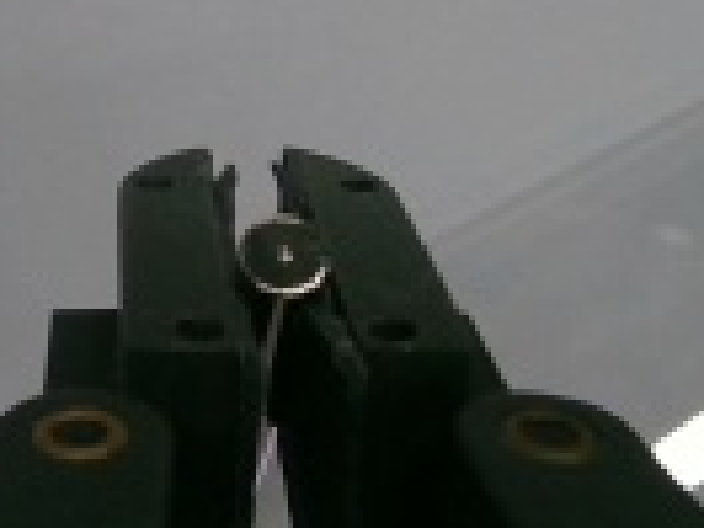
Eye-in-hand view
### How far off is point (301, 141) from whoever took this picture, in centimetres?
Around 15.5 cm.

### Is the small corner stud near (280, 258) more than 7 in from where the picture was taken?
Nope.

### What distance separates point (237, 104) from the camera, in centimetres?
Around 15.5 cm.

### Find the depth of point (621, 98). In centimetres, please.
Around 17.1 cm.

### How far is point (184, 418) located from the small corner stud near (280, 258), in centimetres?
Around 1.6 cm.

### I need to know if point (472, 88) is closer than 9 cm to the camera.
Nope.

